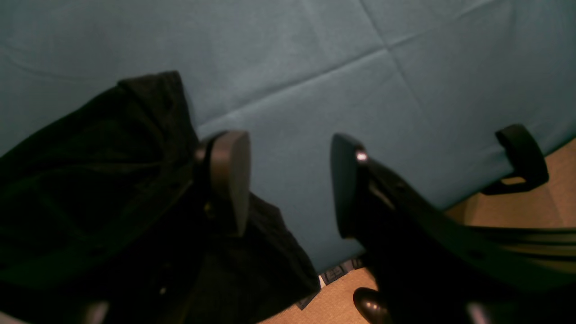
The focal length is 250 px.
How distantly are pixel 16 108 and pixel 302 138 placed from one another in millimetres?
275

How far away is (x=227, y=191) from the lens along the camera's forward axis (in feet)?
0.28

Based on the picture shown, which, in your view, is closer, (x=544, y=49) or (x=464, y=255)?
(x=464, y=255)

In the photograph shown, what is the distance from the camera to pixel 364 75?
0.26 m

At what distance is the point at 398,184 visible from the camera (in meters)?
0.08

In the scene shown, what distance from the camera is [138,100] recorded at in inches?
8.56

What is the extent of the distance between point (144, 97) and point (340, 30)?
0.21 metres

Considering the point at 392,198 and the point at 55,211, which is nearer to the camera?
the point at 392,198

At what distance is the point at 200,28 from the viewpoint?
0.852 ft

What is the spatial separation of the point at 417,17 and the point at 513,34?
120 millimetres

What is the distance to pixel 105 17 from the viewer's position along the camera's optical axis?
0.26 metres

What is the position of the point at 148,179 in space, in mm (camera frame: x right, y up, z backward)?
(-125, -15, -219)

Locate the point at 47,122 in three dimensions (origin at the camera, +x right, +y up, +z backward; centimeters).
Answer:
(-22.7, 3.8, -22.9)

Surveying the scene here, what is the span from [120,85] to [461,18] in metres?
0.37

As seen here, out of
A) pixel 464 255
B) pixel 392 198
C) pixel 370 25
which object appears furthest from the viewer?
pixel 370 25

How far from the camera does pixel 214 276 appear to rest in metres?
0.21

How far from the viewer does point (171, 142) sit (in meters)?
0.20

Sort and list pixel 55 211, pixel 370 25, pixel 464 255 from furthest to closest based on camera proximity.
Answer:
1. pixel 370 25
2. pixel 55 211
3. pixel 464 255

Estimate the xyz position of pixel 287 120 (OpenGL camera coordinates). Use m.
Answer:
(-0.001, 0.041, -0.246)

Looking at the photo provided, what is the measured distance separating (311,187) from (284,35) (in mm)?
166

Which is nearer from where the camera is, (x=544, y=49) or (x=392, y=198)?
(x=392, y=198)

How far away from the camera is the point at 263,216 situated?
0.22 metres

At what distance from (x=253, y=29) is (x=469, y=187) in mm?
277
